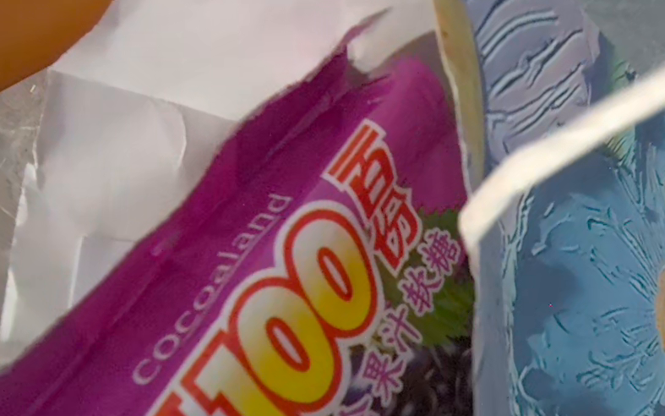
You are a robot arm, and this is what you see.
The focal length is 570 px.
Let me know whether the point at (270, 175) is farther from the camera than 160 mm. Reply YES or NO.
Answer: NO.
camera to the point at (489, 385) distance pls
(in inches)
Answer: Approx. 3.7 in.
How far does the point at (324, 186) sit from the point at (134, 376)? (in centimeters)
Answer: Approx. 4.6 cm.
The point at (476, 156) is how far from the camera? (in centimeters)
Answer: Approx. 9.9 cm.
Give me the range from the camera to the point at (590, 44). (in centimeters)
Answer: Approx. 14.6 cm.
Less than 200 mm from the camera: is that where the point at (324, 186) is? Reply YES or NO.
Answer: YES.
